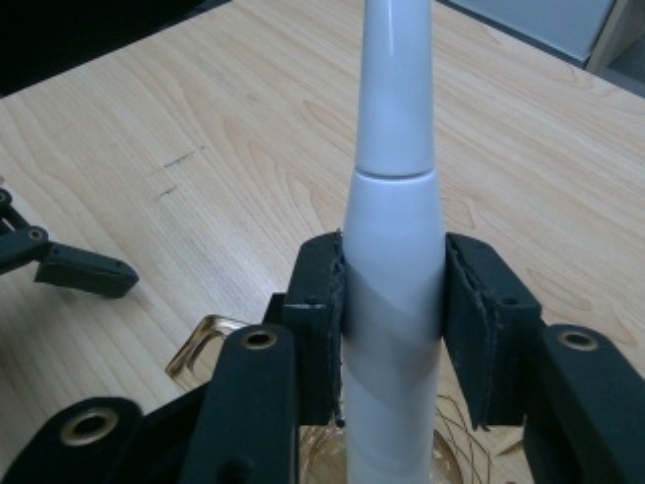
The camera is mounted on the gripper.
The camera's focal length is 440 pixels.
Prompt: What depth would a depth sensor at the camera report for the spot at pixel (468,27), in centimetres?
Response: 36.6 cm

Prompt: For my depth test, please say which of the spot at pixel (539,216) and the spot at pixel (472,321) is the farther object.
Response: the spot at pixel (539,216)

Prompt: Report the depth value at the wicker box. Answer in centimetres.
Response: This photo doesn't show any wicker box.

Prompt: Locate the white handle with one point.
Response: (394,202)

